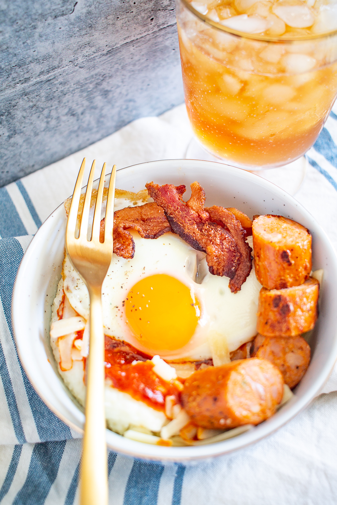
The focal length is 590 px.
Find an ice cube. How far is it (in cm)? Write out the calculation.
Position in the image: (246, 23)
Edges: (220, 22), (268, 25)
Span in pixels = sqrt((268 - 220)^2 + (25 - 22)^2) = 48 px
True span: about 2.3 cm
Depth = focal length * true span / span in pixels = 590 * 2.3 / 48 = 28.3 cm
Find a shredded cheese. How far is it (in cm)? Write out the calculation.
Position in the image: (218, 348)
Edges: (213, 330), (223, 364)
Span in pixels = sqrt((223 - 213)^2 + (364 - 330)^2) = 35 px
True span: about 1.7 cm
Depth = focal length * true span / span in pixels = 590 * 1.7 / 35 = 28.7 cm
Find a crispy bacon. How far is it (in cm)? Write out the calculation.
Position in the image: (198, 227)
Edges: (152, 182), (235, 271)
Span in pixels = sqrt((235 - 152)^2 + (271 - 182)^2) = 122 px
True span: about 6.4 cm
Depth = focal length * true span / span in pixels = 590 * 6.4 / 122 = 31.0 cm
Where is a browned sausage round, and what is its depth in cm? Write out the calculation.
Position in the image: (233, 394)
Edges: (182, 404), (282, 383)
Span in pixels = sqrt((282 - 182)^2 + (404 - 383)^2) = 102 px
True span: about 4.5 cm
Depth = focal length * true span / span in pixels = 590 * 4.5 / 102 = 26.0 cm
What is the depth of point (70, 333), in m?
0.289
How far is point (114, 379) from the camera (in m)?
0.273
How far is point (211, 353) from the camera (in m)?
0.297
